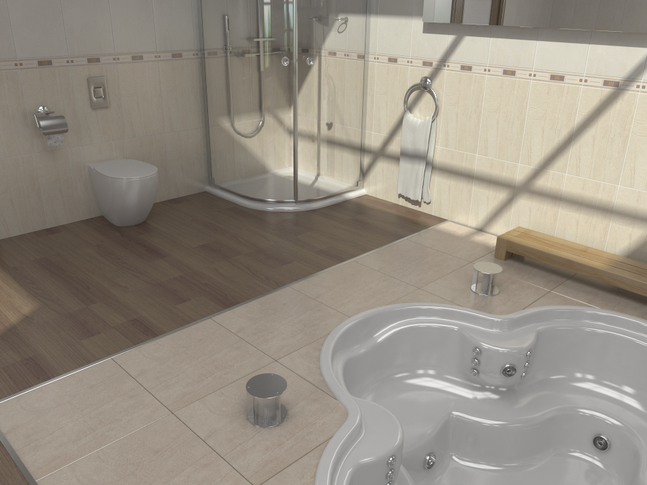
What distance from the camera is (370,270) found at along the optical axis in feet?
11.0

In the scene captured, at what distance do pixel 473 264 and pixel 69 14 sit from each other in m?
2.87

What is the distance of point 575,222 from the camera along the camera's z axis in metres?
3.48

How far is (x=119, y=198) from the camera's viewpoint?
12.2 feet

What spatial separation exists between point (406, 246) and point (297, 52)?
4.81ft

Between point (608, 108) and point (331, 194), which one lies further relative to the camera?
point (331, 194)

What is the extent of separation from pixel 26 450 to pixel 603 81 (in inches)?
126

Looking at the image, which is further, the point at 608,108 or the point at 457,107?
the point at 457,107

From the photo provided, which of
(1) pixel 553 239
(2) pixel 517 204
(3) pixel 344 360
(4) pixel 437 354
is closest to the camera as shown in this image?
(3) pixel 344 360

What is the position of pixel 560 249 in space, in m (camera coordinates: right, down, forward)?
(1.35, 0.04, 3.33)

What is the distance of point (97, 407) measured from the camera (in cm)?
220

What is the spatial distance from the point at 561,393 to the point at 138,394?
2039mm

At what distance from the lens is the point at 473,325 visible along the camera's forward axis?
2885 millimetres

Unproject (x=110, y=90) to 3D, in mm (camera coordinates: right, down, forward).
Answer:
(-1409, -1005, 3915)

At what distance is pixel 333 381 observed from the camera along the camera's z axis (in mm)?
2343

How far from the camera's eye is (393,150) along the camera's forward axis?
4.34 meters

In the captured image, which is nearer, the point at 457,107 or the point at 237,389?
the point at 237,389

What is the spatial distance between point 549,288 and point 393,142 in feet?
5.51

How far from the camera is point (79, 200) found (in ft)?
13.1

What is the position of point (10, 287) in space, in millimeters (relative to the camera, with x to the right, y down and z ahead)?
(-1645, 237, 3099)

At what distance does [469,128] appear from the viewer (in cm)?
383

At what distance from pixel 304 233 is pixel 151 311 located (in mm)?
1280

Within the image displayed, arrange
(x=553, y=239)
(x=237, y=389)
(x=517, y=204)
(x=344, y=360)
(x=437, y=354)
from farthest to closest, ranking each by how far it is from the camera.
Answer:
(x=517, y=204) → (x=553, y=239) → (x=437, y=354) → (x=344, y=360) → (x=237, y=389)
